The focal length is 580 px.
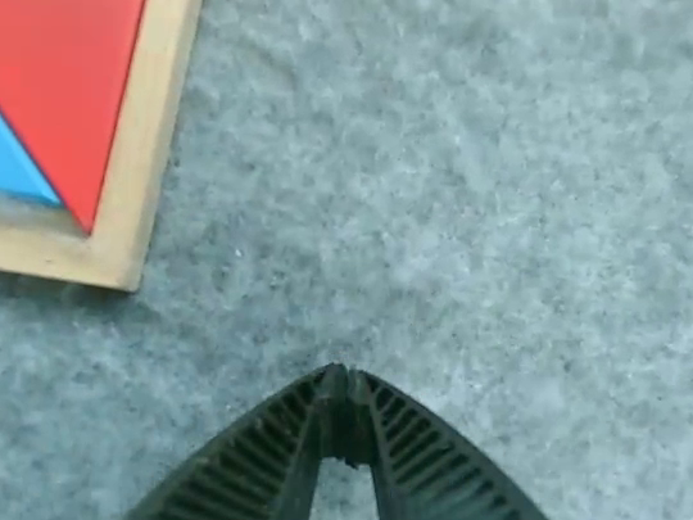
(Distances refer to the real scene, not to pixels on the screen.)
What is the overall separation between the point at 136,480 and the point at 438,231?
87 millimetres

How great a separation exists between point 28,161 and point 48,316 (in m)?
0.034

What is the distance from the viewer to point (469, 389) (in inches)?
5.24

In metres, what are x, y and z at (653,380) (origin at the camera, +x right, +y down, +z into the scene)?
(0.074, 0.029, 0.134)

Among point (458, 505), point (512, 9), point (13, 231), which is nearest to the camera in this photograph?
point (458, 505)

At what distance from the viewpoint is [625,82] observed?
146mm

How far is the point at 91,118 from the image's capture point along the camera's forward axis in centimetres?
13.2

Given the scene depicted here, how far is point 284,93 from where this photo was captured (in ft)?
0.470

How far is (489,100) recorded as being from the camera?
144 millimetres

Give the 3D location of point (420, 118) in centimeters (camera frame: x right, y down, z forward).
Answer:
(1.8, -3.5, 14.3)

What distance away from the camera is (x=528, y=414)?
0.133 meters

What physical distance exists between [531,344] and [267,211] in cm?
7.0

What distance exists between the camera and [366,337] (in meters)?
0.134

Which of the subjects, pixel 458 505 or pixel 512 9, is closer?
pixel 458 505

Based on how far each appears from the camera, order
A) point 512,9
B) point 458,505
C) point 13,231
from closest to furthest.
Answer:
1. point 458,505
2. point 13,231
3. point 512,9

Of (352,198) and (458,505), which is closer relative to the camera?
(458,505)

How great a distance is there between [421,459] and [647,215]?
0.089m

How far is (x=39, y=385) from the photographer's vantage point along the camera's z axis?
13.1cm

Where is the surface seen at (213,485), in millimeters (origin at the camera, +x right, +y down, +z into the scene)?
(-20, 34, 89)

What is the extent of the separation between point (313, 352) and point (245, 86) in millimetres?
66

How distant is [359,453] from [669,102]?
117 mm

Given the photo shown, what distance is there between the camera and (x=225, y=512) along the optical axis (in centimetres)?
8.5
